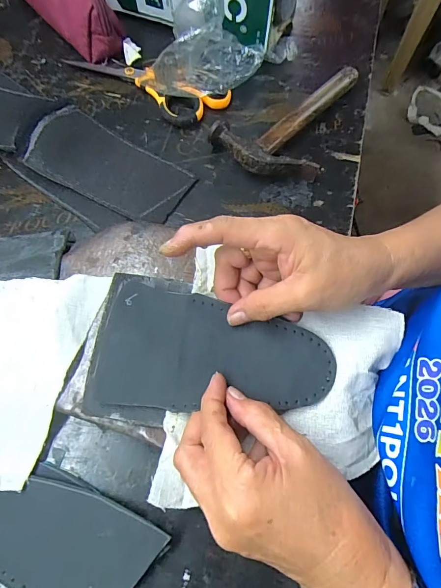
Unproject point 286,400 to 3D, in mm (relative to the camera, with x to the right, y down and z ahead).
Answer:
(46, 74, 251)

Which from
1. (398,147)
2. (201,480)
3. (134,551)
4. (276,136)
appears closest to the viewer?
(201,480)

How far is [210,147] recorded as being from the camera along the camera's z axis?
388 millimetres

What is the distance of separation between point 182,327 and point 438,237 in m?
0.202

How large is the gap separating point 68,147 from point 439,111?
5.109ft

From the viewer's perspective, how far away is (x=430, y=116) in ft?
4.572

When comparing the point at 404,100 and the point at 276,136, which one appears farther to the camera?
the point at 404,100

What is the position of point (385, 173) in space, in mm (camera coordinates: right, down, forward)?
(601, -441, 1309)

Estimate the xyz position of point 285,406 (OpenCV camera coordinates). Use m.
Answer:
(0.045, 0.078, 0.249)

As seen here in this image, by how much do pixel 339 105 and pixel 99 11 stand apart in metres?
0.293

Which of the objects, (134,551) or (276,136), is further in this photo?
(276,136)

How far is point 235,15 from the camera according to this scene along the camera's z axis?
41.8cm

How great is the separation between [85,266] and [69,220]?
0.233ft

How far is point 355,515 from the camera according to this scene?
7.57 inches

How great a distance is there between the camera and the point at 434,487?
0.191 m

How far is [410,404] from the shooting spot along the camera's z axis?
0.730 feet

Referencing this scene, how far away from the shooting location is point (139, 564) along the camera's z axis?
226 millimetres

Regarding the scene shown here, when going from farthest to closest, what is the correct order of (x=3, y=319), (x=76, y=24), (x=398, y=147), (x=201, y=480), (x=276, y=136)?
(x=398, y=147)
(x=76, y=24)
(x=276, y=136)
(x=3, y=319)
(x=201, y=480)

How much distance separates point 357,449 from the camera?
0.815 feet

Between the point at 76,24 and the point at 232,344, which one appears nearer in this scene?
the point at 232,344

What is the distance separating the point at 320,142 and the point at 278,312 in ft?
0.781

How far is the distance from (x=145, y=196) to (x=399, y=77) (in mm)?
1531

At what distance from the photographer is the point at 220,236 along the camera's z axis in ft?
0.784
